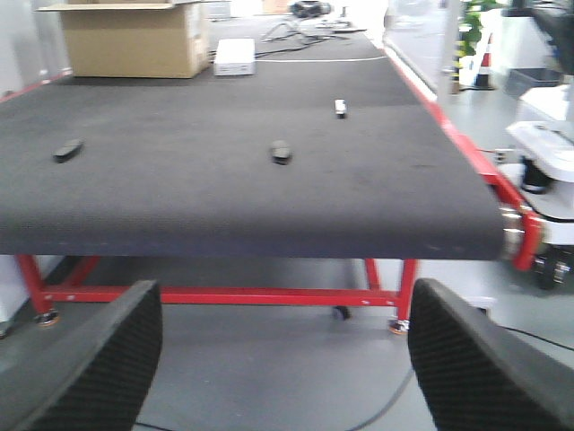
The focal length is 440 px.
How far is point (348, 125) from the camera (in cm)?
109.5
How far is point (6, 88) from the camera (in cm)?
148.3
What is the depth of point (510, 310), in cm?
164.5
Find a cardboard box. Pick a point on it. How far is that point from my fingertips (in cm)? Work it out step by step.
Where the fingertips would meet: pixel (286, 313), depth ≈ 12.0 cm
Cardboard box: pixel (135, 38), depth ≈ 155.8 cm
Forward = object depth - fingertip depth = 155.8 - 12.0 = 143.8 cm
Right of the fingertips ≈ -52.7 cm
Down from the fingertips ≈ -61.0 cm
Straight-line distance = √(forward² + right² + down²) = √(143.8² + (-52.7)² + (-61.0)²) = 164.9 cm
